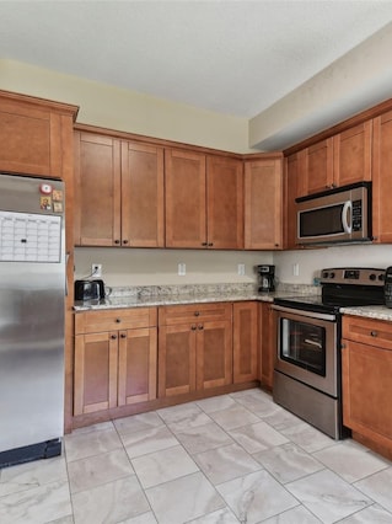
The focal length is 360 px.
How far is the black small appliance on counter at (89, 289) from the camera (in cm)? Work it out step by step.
Edge pixels: (74, 290), (105, 290)
Physical span ≈ 26.8 cm
Span in the image = 105 − 74 = 31 px
Depth = focal length × physical span ÷ span in the image = 360 × 26.8 ÷ 31 = 311.2 cm
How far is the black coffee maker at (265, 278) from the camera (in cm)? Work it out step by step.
Edge pixels: (265, 264), (265, 292)
Physical span ≈ 33.2 cm
Span in the image = 292 − 264 = 28 px
Depth = focal length × physical span ÷ span in the image = 360 × 33.2 ÷ 28 = 426.9 cm
